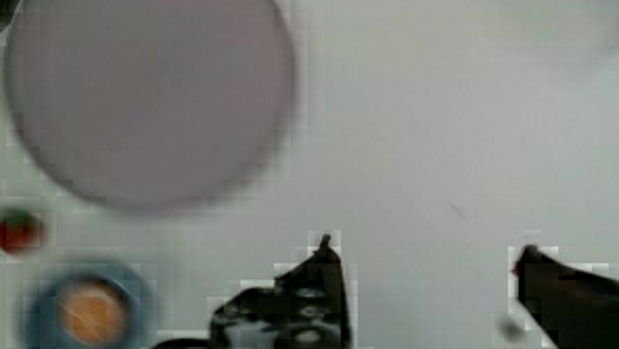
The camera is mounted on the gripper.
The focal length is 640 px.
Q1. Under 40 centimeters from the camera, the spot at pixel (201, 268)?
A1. No.

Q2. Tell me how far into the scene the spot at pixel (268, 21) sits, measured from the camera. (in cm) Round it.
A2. 57 centimeters.

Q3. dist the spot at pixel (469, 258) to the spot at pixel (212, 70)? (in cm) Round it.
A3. 28 centimeters.

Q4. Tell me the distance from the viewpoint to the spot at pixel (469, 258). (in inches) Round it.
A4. 23 inches.

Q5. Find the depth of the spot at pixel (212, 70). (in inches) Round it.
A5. 22 inches.

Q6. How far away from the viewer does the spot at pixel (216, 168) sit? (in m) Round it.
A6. 0.57 meters.

